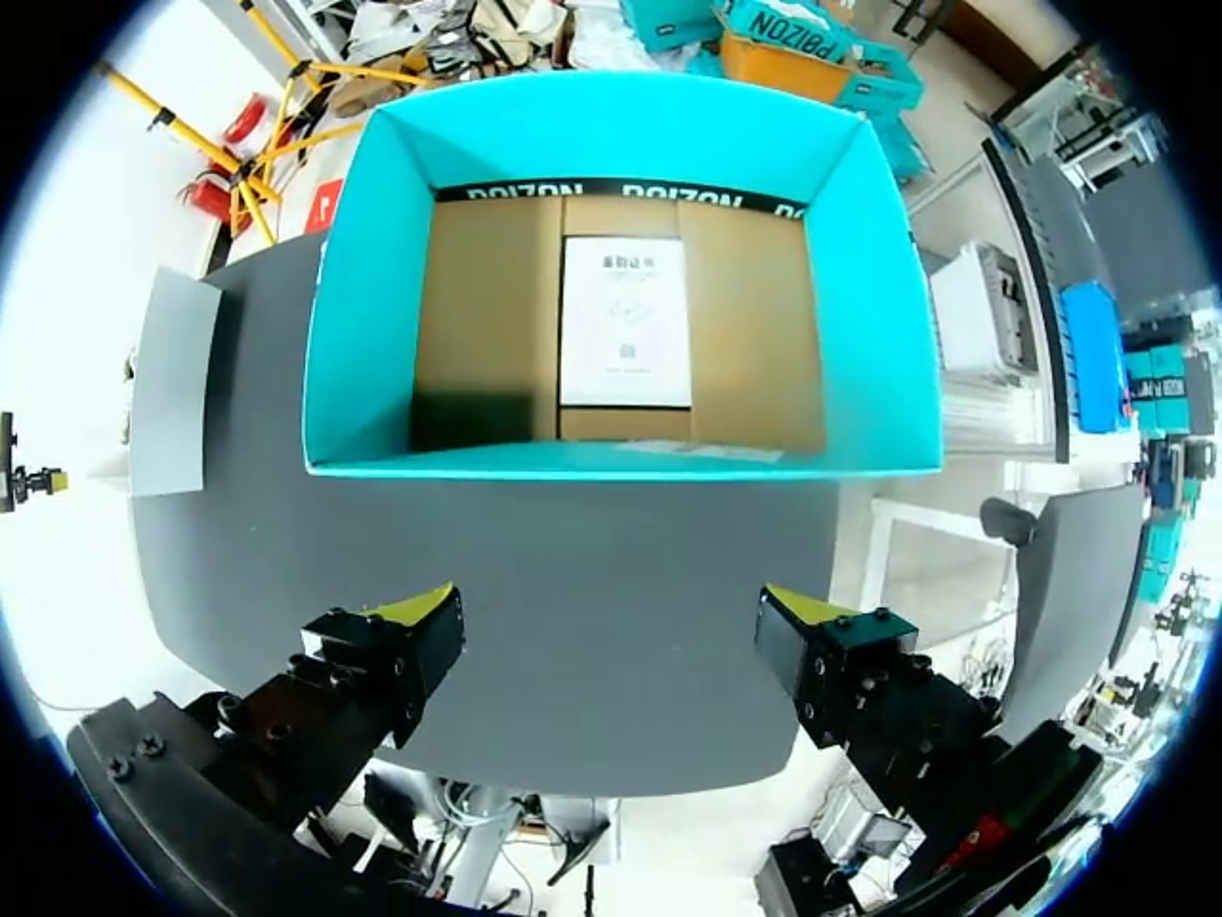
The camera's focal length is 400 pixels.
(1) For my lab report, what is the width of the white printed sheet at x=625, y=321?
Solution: 114 mm
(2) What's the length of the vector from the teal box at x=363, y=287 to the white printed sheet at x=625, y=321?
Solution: 224 mm
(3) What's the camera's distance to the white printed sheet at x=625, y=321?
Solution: 348 mm
